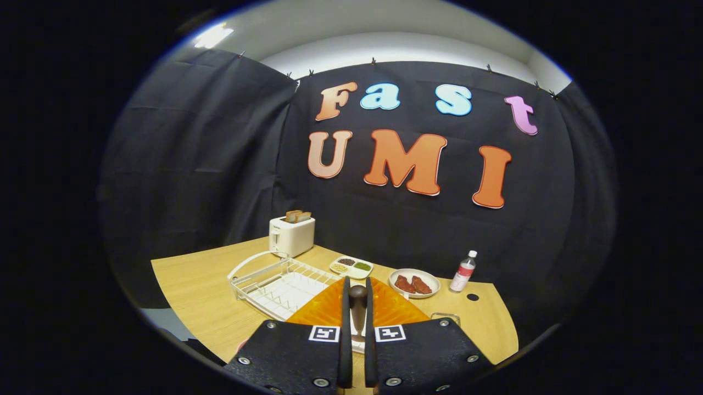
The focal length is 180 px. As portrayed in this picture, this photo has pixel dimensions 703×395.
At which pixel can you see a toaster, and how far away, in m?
(291,235), 0.629 m

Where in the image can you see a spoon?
(358, 308)

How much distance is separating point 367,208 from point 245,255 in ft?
1.93

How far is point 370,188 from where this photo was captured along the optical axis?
2.714 ft

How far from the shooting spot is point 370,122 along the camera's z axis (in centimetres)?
82.3

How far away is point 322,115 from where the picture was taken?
97.3cm

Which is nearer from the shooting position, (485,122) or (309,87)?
(485,122)

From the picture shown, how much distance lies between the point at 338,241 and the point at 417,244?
405 millimetres

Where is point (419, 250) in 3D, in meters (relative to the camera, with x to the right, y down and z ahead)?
(0.276, 0.228, 0.726)

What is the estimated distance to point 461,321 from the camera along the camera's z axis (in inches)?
13.32

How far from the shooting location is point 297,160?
41.14 inches

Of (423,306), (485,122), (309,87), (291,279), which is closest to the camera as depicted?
(423,306)

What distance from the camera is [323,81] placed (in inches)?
38.39

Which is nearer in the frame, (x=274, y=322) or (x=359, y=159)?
(x=274, y=322)

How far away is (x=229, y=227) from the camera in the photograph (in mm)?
910

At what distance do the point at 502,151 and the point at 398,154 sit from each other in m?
0.48

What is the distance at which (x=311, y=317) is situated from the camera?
0.08m

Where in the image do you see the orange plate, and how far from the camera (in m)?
(395, 308), 0.087 m

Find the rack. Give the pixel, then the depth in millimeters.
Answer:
[282,285], 451 millimeters

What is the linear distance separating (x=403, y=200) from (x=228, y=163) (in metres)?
0.98

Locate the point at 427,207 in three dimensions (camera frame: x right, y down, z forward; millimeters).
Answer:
(295, 14, 712)
